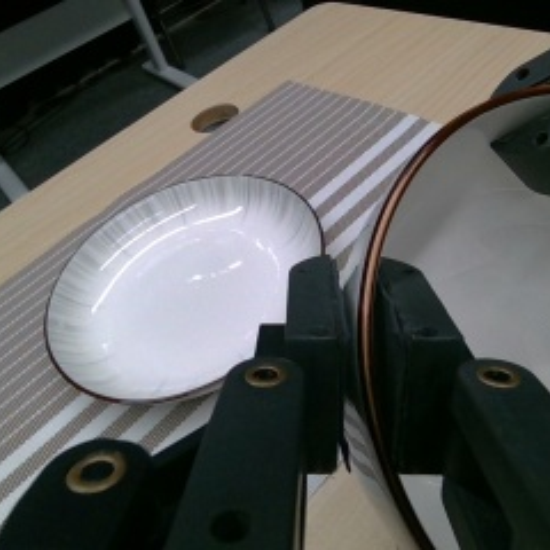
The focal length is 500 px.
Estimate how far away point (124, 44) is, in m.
2.21
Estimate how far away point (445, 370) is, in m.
0.07
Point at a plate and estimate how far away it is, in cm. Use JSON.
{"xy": [173, 283], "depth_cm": 34.1}
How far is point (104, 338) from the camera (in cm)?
31.7
